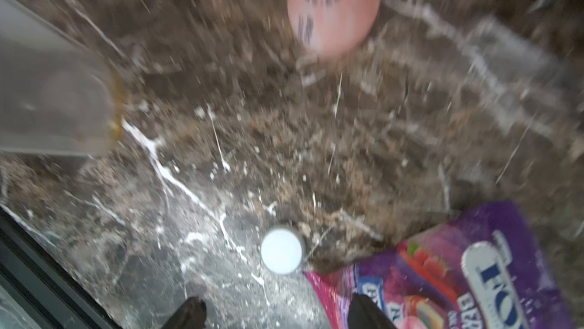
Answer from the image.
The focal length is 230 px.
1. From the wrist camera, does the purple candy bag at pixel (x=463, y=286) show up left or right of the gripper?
To center on the purple candy bag at pixel (x=463, y=286), the arm must translate right.
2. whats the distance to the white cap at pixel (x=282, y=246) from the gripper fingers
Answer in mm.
The separation between the fingertips and the white cap at pixel (x=282, y=246) measures 109 mm.
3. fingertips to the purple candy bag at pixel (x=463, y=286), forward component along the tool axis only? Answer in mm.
Measured along the approach axis, the fingertips are short of the purple candy bag at pixel (x=463, y=286) by 47 mm.
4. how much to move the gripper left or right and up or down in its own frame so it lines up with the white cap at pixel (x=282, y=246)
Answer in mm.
To line the gripper up with the white cap at pixel (x=282, y=246) in its own frame, it should move 3 mm right and 55 mm down.
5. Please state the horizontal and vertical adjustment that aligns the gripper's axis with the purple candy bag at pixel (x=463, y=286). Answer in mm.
The alignment correction needed for the purple candy bag at pixel (x=463, y=286) in the gripper's frame is 124 mm right and 44 mm down.
